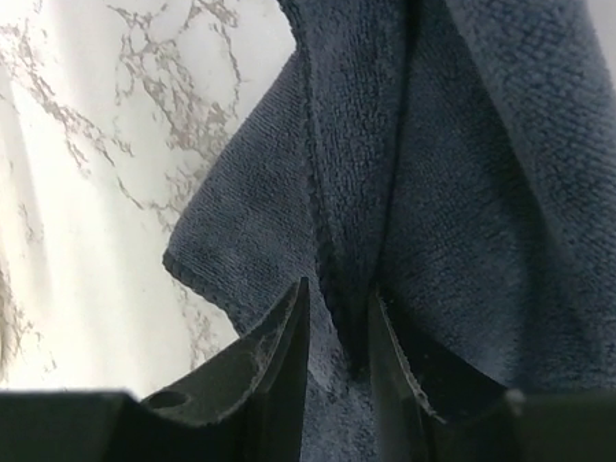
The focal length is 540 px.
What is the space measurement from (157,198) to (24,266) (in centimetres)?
10.2

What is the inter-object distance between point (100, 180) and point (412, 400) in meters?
0.187

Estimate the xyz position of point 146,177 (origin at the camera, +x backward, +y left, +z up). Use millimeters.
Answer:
(-212, 62, 21)

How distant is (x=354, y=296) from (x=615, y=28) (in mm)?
93

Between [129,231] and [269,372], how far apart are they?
15.0cm

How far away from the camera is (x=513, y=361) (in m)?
0.131

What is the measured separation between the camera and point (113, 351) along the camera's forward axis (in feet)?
0.801

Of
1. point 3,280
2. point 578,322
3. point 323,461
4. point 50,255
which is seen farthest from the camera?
point 3,280

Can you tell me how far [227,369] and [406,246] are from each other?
0.229 ft

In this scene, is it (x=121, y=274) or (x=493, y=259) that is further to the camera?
(x=121, y=274)

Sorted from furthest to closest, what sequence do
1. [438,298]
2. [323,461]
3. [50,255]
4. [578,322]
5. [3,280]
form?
[3,280], [50,255], [323,461], [438,298], [578,322]

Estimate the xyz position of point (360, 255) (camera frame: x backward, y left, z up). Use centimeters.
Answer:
(-14.4, -1.4, -0.7)

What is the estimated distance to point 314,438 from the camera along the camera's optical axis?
17.3 centimetres

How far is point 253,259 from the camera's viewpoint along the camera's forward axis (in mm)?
174

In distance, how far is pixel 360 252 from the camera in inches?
5.66

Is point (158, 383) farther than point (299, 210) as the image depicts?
Yes

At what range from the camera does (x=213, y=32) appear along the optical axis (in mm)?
181

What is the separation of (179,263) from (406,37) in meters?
0.107

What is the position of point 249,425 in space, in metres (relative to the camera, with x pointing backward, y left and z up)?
(-0.073, 0.008, -0.026)

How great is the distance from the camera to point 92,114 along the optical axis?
0.221 metres

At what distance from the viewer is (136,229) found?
0.723 feet

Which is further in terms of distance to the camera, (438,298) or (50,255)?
(50,255)

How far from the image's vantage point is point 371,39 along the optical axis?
129 millimetres
